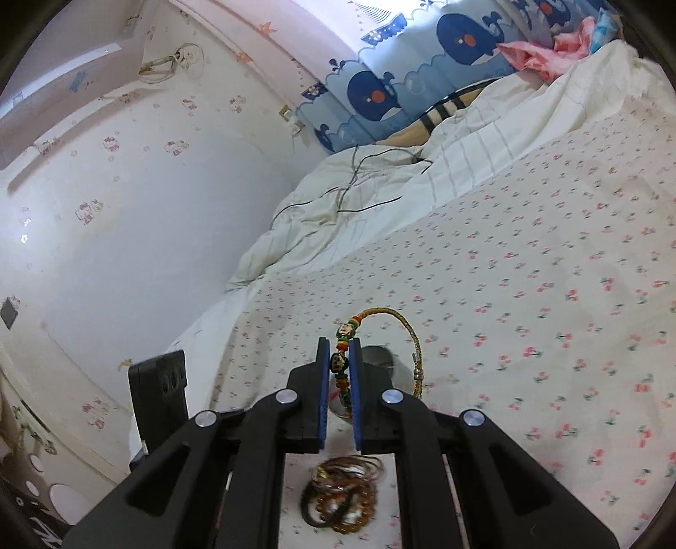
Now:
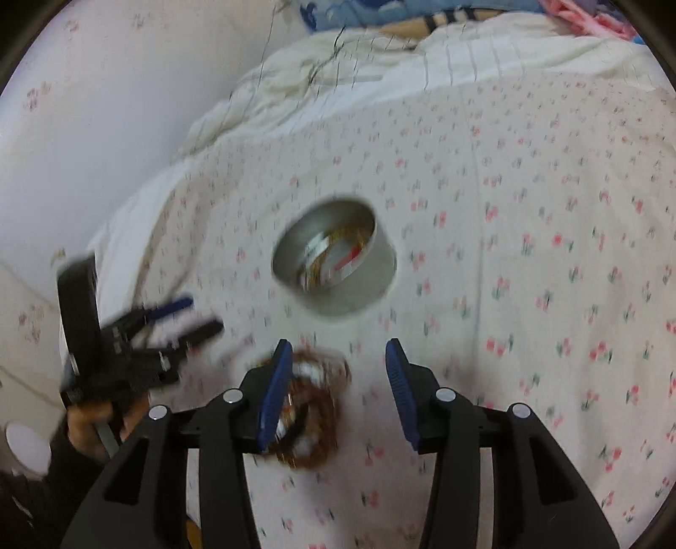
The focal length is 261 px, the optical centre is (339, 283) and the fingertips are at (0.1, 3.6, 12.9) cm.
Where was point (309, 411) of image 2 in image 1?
[354, 496]
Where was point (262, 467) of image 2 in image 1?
[320, 534]
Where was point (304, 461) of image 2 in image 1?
[351, 528]
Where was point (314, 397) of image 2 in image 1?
[358, 486]
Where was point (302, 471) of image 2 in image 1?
[349, 535]
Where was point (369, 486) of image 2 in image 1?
[393, 539]
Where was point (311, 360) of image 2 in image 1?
[356, 463]
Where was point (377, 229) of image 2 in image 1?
[398, 367]
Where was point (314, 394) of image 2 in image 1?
[358, 484]
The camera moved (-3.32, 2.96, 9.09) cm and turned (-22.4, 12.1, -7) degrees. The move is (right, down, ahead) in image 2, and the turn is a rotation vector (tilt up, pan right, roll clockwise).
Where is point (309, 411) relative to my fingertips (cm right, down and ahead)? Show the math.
Match in image 1: (354, 496)
Lens distortion: too large to triangulate
Depth by eye ≈ 16.8 cm
Right of the camera ≈ -2.2 cm
Down from the camera ≈ 9.1 cm
From the fingertips = (right, down, depth) − fingertips = (-2.2, 9.1, 16.8) − (0.1, 3.6, 12.9) = (-2.3, 5.5, 3.9) cm
Between the fingers? no
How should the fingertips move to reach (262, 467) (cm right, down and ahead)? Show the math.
Match in image 1: (320, 534)
Lens distortion: too large to triangulate
Depth by eye ≈ 15.9 cm
Right of the camera ≈ -6.0 cm
Down from the camera ≈ 14.3 cm
From the fingertips = (right, down, depth) − fingertips = (-6.0, 14.3, 15.9) − (0.1, 3.6, 12.9) = (-6.1, 10.7, 3.0) cm
Between the fingers? no
